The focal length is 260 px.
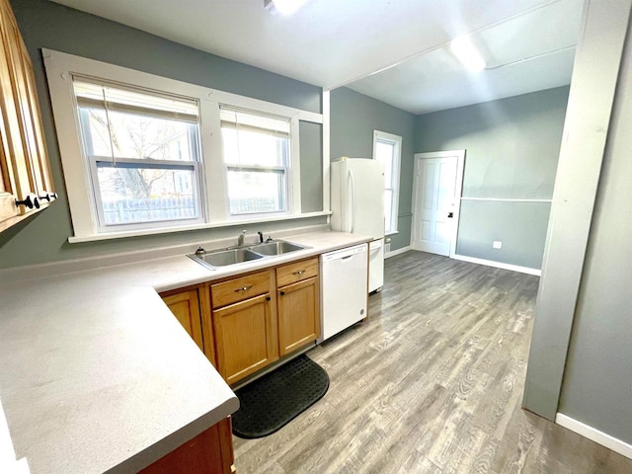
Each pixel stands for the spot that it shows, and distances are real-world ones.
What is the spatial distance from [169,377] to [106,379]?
0.17 meters

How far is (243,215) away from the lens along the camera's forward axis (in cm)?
244

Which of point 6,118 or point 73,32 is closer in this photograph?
point 6,118

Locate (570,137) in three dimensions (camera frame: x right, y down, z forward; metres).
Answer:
(1.29, -0.51, 1.32)

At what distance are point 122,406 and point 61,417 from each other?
123 millimetres

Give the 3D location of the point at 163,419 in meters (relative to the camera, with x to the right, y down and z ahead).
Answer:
(-0.35, 0.41, 0.59)

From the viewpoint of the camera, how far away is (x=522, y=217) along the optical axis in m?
3.99

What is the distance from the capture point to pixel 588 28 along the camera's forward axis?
1.22 meters

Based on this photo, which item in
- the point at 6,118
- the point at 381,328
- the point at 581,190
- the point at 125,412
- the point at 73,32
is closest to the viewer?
the point at 125,412

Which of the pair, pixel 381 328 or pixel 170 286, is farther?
pixel 381 328

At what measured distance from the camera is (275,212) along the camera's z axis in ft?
8.77

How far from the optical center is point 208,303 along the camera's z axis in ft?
5.19

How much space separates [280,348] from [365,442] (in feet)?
2.76

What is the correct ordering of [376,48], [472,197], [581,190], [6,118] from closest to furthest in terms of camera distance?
[6,118]
[581,190]
[376,48]
[472,197]

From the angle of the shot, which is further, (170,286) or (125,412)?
(170,286)

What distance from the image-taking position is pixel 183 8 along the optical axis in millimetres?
1565

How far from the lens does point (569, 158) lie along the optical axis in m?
1.33

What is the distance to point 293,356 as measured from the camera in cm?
217

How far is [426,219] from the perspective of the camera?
202 inches

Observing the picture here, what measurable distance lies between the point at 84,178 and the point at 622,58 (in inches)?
116

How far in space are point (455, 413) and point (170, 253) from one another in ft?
7.41

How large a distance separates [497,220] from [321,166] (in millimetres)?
3225

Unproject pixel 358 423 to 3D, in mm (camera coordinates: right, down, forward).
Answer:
(260, 1127, 1565)
